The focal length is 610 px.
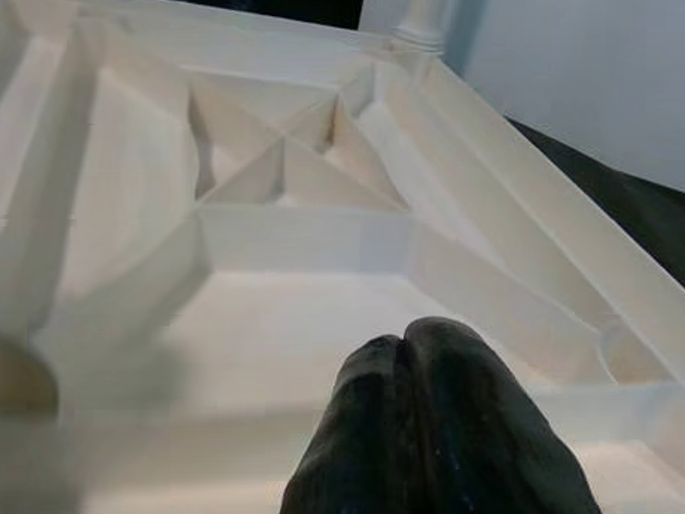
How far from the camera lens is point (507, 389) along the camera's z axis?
7.3 centimetres

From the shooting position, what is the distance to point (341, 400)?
0.077 meters

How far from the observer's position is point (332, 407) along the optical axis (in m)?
0.077

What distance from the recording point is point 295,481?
68 mm

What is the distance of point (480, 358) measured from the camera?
0.257ft

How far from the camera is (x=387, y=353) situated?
8.6 centimetres

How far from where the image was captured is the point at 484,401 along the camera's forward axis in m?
0.069

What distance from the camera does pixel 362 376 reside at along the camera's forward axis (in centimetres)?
7.8
